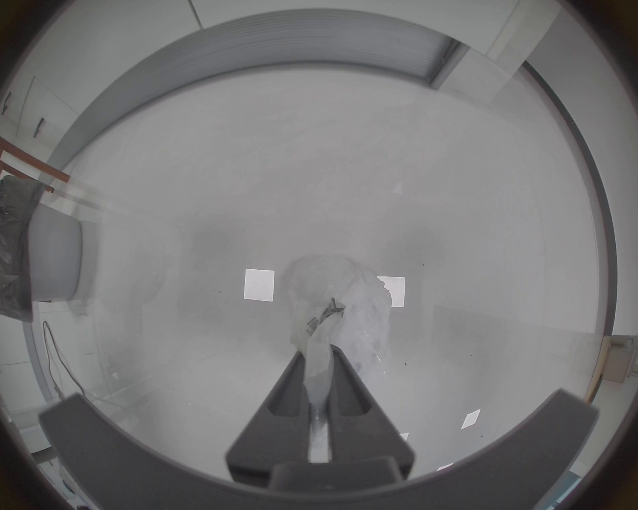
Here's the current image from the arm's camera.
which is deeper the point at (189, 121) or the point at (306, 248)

the point at (189, 121)

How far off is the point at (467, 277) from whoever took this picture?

162 mm

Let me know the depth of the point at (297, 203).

171 mm

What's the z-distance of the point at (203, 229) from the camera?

168 mm

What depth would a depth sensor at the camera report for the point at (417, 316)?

157 mm

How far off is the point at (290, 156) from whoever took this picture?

178 mm

